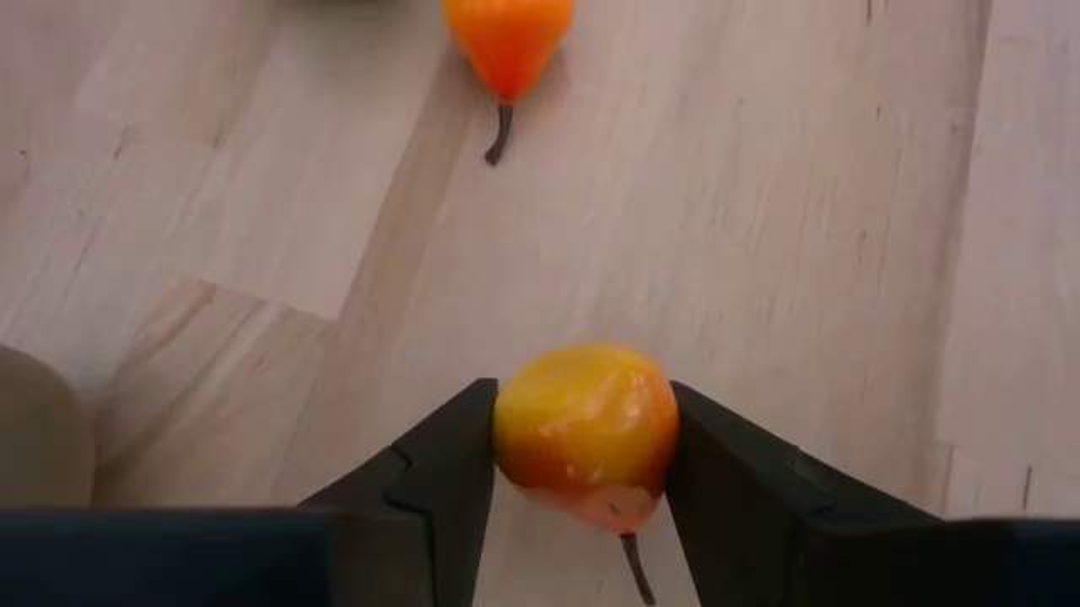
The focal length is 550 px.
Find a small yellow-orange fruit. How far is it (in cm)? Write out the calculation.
Position in the image: (584, 435)
Opposite edges: (494, 453), (665, 480)
Span in the image = √((665 − 494)² + (480 − 453)²) = 173 px
Physical span ≈ 2.8 cm
Depth = focal length × physical span ÷ span in the image = 550 × 2.8 ÷ 173 = 8.9 cm
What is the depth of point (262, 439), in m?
0.12
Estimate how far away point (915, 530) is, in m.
0.05
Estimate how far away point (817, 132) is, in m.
0.14
